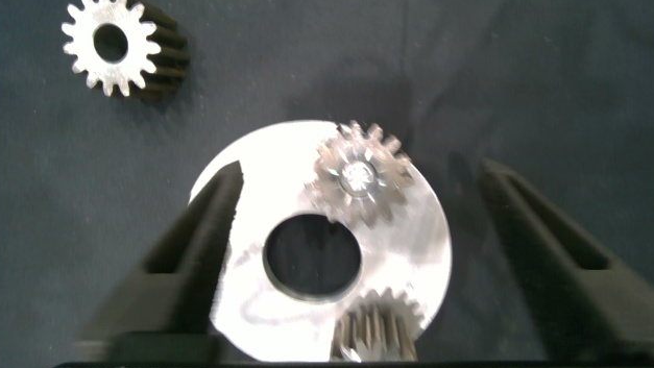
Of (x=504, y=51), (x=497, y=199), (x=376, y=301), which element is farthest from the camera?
(x=376, y=301)

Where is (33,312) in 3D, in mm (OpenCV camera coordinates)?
(-174, 76, 201)

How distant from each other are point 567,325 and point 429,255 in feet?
0.283

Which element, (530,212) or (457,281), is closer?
(530,212)

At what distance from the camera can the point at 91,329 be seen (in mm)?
68

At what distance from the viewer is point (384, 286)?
0.170 metres

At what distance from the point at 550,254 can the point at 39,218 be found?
238 mm

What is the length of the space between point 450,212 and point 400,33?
86 millimetres

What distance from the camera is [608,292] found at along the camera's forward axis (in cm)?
7.2

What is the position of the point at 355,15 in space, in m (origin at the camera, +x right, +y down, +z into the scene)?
(0.012, -0.075, 0.149)

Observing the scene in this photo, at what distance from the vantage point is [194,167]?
17.2 centimetres

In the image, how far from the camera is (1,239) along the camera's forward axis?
0.192 m

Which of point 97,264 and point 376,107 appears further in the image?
point 97,264

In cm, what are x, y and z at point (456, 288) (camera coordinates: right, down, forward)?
(6.7, 5.4, 17.4)

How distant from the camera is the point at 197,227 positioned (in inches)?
3.70

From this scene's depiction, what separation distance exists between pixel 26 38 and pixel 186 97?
8.2 cm

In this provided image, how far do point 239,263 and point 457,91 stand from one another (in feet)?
0.441

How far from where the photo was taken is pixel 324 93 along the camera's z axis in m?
0.158

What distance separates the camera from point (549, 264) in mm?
85

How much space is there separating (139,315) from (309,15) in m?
0.134

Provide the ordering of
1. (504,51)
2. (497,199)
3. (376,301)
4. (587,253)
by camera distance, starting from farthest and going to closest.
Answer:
(376,301) → (504,51) → (497,199) → (587,253)

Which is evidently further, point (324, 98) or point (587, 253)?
point (324, 98)

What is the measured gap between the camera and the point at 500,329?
176 millimetres
